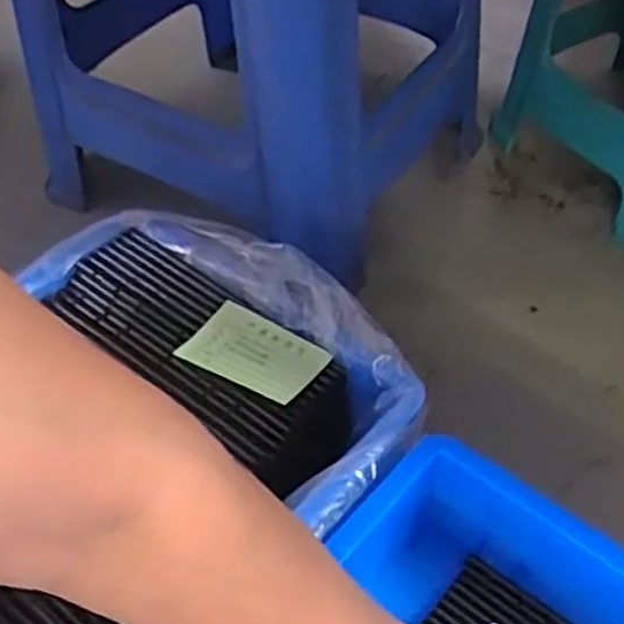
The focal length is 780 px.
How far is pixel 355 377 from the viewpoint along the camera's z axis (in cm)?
55.7

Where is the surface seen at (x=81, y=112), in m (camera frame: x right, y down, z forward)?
(-0.204, -0.177, 0.746)

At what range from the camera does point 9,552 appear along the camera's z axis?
26.7cm

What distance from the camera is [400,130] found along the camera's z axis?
73.0cm

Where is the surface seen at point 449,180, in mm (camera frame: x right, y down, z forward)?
(155, -145, 870)

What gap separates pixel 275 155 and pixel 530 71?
1.048ft

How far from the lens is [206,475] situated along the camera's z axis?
0.951 feet

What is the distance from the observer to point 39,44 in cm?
73.2

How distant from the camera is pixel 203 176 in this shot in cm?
71.8

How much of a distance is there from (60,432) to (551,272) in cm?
60.7

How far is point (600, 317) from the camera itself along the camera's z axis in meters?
0.692

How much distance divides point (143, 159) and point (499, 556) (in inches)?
18.59

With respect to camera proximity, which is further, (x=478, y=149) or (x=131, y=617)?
(x=478, y=149)

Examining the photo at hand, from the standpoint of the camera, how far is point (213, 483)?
0.292m

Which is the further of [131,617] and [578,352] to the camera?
[578,352]

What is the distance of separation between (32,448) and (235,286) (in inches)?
14.27

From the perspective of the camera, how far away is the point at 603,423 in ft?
2.059

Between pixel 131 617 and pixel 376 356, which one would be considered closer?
pixel 131 617

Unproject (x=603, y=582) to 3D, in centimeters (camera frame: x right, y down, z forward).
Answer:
(18.2, 16.9, 45.6)

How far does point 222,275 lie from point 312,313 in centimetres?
9.0

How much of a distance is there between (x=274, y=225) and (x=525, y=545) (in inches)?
14.44

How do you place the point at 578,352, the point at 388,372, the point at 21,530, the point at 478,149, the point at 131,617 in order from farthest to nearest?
the point at 478,149
the point at 578,352
the point at 388,372
the point at 131,617
the point at 21,530

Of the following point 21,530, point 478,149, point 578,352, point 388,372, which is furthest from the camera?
point 478,149
